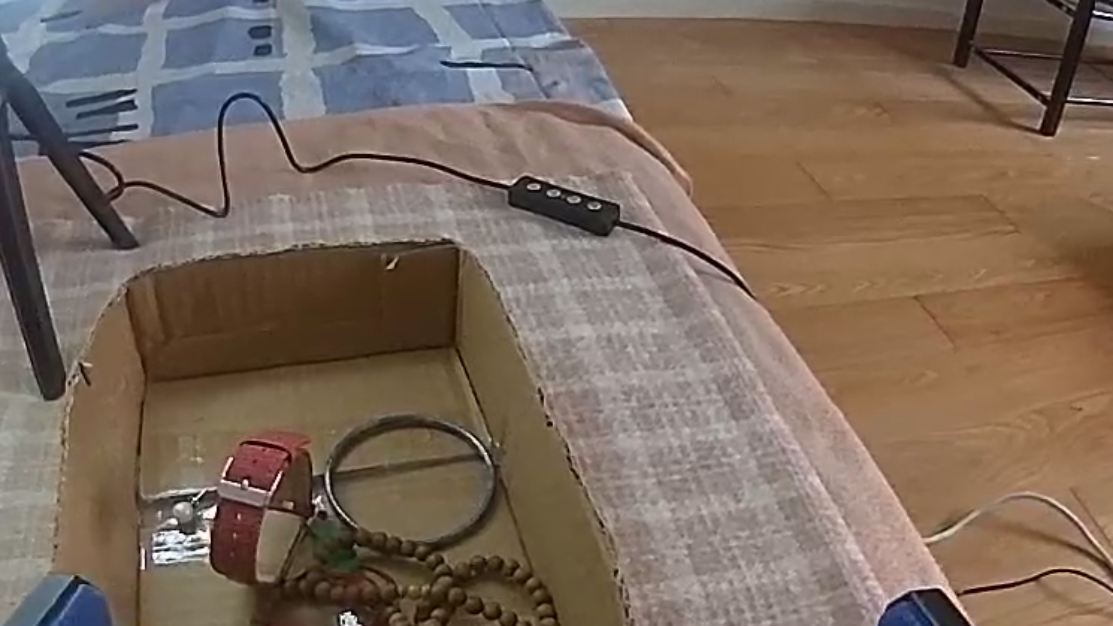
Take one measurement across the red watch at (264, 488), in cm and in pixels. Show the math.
Actual size ≈ 5.4 cm
Endpoints: (251, 583), (272, 432)
Size in pixels = √((272 − 251)² + (583 − 432)²) = 152 px
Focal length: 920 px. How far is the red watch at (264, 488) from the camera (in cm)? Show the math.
Distance = focal length × actual size / size in pixels = 920 × 5.4 / 152 = 32.7 cm
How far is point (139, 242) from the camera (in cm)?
53.2
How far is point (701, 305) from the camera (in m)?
0.483
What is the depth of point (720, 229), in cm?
117.3
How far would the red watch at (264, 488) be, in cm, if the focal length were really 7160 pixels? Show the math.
Distance = focal length × actual size / size in pixels = 7160 × 5.4 / 152 = 254.4 cm
